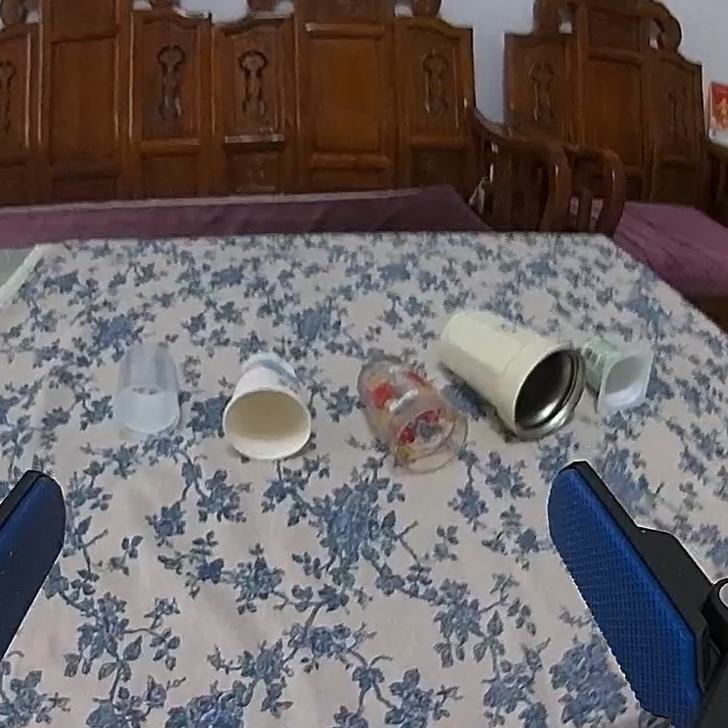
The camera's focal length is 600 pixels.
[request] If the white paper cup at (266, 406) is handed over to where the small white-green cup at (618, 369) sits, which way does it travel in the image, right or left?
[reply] right
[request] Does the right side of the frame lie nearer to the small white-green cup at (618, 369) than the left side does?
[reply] yes
